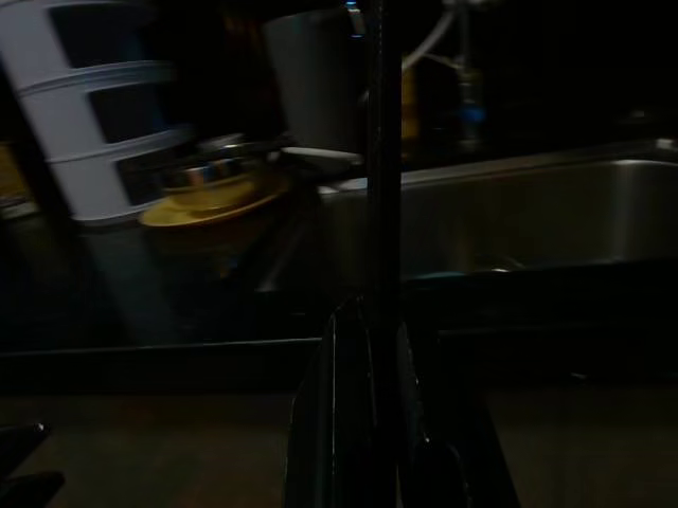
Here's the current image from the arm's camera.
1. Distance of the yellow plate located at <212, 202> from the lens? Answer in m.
0.555 meters
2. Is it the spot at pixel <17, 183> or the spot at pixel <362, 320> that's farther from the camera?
the spot at pixel <17, 183>
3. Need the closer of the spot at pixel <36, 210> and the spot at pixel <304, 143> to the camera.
the spot at pixel <304, 143>
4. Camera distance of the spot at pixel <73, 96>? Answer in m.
0.600 meters
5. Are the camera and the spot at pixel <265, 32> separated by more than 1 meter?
no
